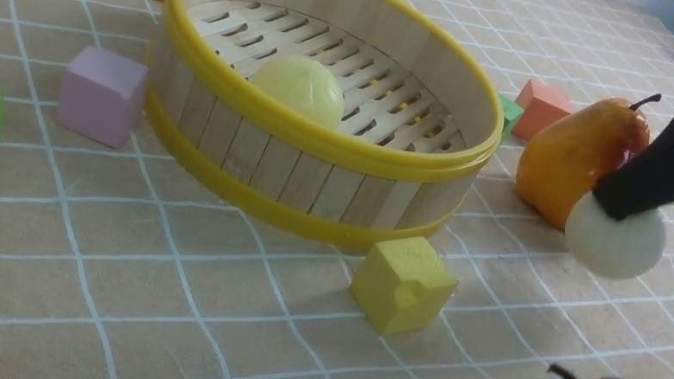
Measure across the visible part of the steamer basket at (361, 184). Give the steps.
Real span: about 19.6 cm
Edges: (162, 21), (471, 183)
Apparent span = sqrt((471 - 162)^2 + (183 - 21)^2) = 349 px
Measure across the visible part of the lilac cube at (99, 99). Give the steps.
Real span: about 4.7 cm
Edges: (85, 136), (118, 55)
Apparent span = sqrt((118 - 85)^2 + (136 - 55)^2) = 87 px
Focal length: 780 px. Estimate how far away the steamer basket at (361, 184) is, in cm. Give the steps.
Distance = focal length * real span / apparent span = 780 * 19.6 / 349 = 43.8 cm
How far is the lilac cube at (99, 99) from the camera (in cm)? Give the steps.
Distance = focal length * real span / apparent span = 780 * 4.7 / 87 = 42.1 cm
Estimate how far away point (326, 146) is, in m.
0.395
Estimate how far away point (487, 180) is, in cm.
56.1
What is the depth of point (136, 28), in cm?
52.4
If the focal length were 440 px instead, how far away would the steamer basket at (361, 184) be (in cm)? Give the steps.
Distance = focal length * real span / apparent span = 440 * 19.6 / 349 = 24.7 cm
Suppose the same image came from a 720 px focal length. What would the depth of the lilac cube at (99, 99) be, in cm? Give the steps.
Distance = focal length * real span / apparent span = 720 * 4.7 / 87 = 38.9 cm
